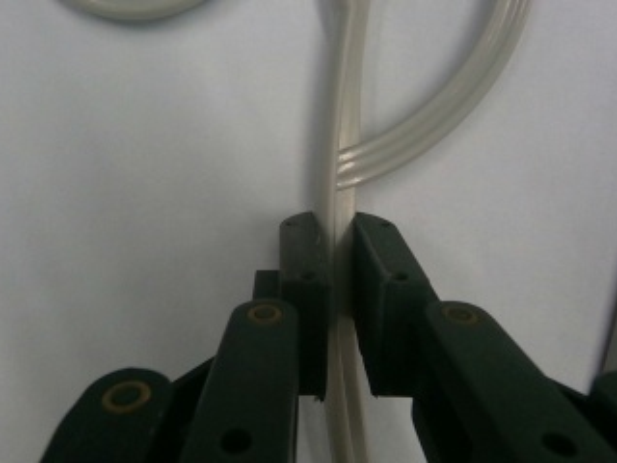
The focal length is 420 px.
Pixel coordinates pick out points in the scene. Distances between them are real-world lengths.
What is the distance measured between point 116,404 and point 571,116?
0.401 feet

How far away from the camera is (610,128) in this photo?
0.368 feet

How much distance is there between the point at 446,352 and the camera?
0.062 metres

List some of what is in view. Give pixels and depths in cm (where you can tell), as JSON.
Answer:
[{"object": "white table", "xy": [80, 193], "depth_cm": 10.8}, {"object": "white plastic hanger", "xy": [348, 136]}]

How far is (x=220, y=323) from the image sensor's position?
110mm

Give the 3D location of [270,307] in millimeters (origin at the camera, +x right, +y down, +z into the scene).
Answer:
(-6, 13, 70)

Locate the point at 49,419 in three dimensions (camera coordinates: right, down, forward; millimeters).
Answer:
(-69, 50, 108)

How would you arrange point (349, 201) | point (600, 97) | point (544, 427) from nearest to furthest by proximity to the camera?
point (544, 427), point (349, 201), point (600, 97)

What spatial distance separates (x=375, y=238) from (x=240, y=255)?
4.1 cm

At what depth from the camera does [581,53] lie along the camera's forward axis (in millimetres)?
112

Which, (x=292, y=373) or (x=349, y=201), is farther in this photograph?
(x=349, y=201)

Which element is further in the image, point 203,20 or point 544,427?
point 203,20

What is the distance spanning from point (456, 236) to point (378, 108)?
3.3cm

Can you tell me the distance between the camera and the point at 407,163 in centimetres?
9.2

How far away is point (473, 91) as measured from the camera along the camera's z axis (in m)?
0.093

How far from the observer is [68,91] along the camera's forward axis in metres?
0.107

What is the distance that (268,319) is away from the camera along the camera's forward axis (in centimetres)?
6.7

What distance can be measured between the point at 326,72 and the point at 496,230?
0.055 meters
